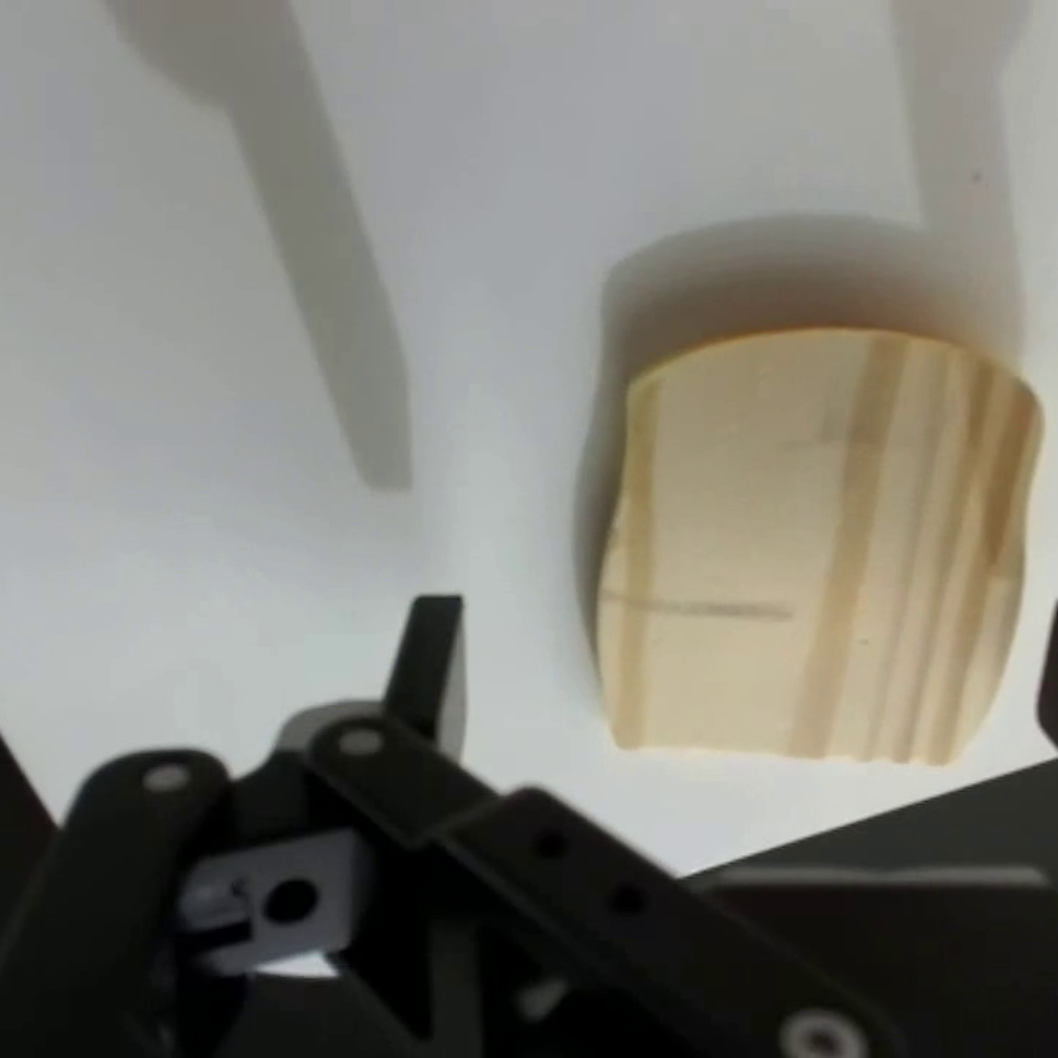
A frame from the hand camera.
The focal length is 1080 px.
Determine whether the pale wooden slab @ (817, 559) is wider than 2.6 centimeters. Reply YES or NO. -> YES
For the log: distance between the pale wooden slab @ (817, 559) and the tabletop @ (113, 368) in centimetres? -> about 10.9 centimeters
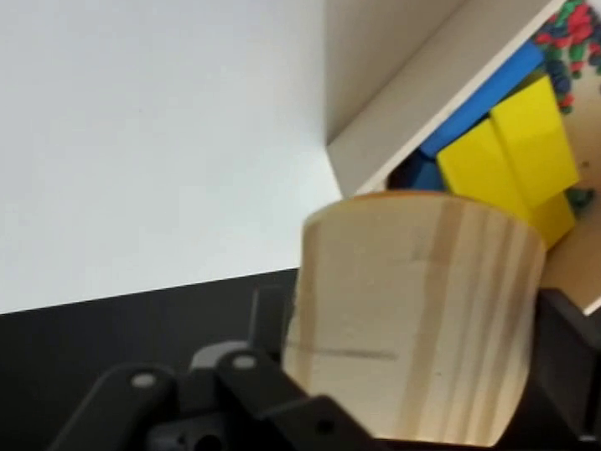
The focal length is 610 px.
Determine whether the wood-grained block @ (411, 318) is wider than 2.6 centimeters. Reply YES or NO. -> YES
